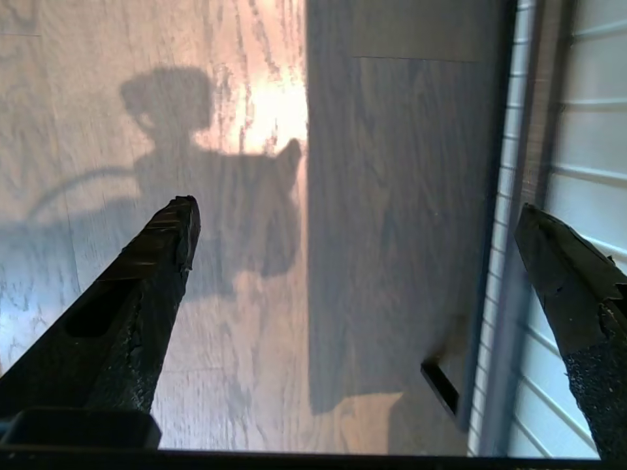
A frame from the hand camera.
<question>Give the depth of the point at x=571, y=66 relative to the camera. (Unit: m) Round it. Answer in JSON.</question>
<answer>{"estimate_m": 0.23}</answer>
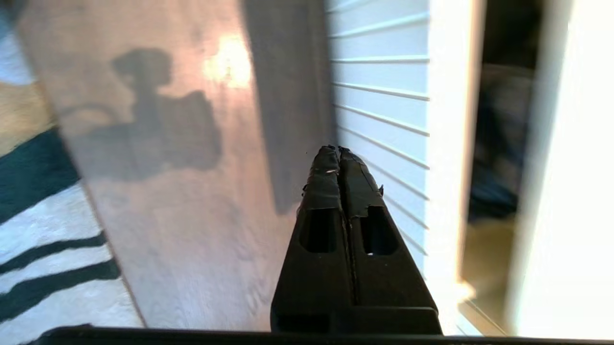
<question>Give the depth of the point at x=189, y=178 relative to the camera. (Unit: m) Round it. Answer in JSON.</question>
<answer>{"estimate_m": 0.56}</answer>
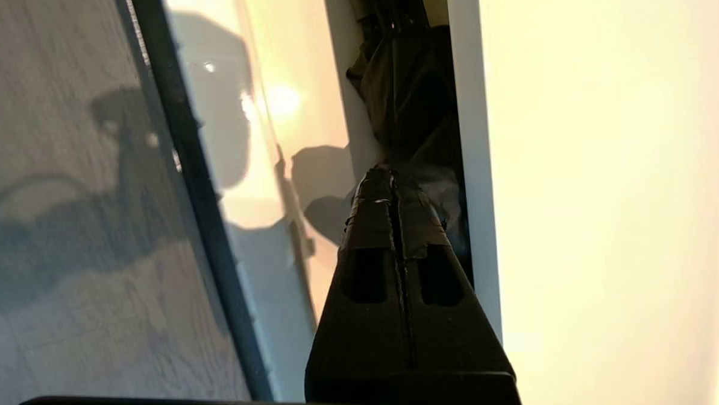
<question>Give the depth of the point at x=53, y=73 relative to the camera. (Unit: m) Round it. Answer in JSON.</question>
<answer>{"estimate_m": 0.43}</answer>
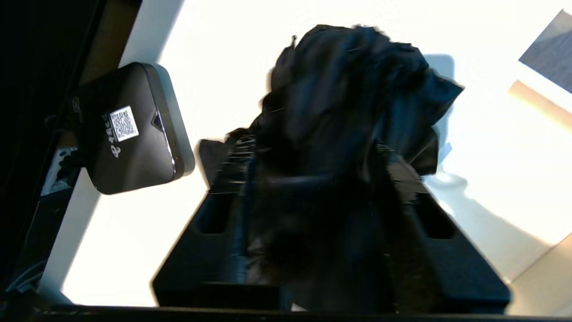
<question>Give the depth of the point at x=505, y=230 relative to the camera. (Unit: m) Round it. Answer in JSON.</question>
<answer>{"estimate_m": 0.31}</answer>
